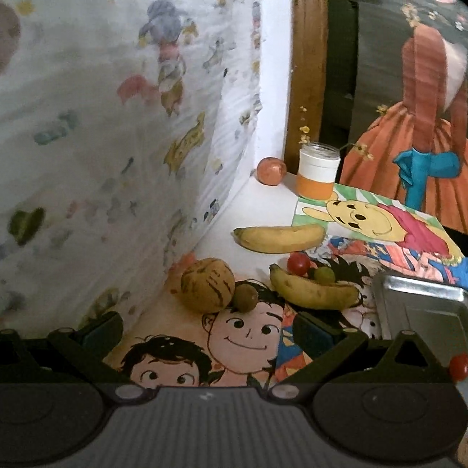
Reading the image from its top edge downward, does the jar come before the round yellow-brown striped fruit at [207, 290]?

Yes

If a horizontal line swept down the image from its top edge, which would it touch first, the jar or the round yellow-brown striped fruit at [207, 290]?

The jar

Horizontally speaking, is the small brown fruit at [245, 297] between the jar and the right edge of the image?

No

If a tool sweeps the small brown fruit at [245, 297] rightward in the camera image, does the small brown fruit at [245, 297] get closer to the jar?

Yes

Stretching a string straight from the camera to each, which of the jar or the small brown fruit at [245, 297] needs more string?

The jar

With a dark bar growing down from the image's top, would the orange-red fruit at [271, 171] stay uncovered longer than the small brown fruit at [245, 297]?

No

